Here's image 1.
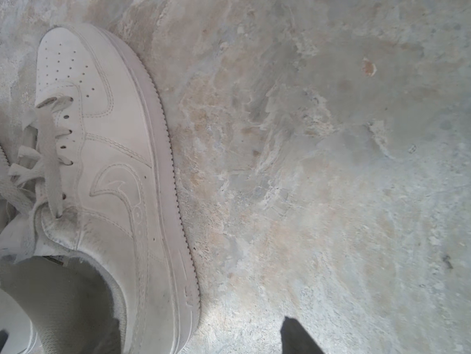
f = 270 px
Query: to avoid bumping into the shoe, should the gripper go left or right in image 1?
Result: right
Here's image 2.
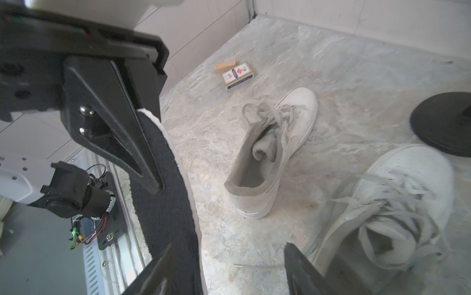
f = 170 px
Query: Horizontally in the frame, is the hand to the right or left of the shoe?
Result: left
